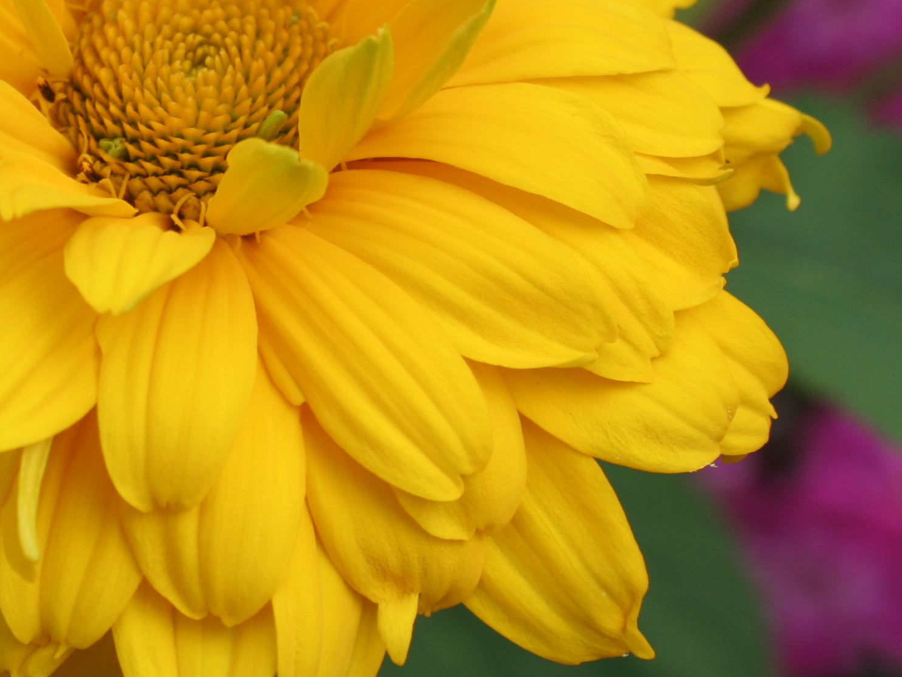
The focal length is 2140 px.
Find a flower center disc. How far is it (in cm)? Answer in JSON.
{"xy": [183, 83], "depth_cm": 12.9}
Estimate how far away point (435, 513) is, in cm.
11.1
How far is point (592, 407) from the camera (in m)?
0.113
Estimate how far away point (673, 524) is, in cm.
17.3
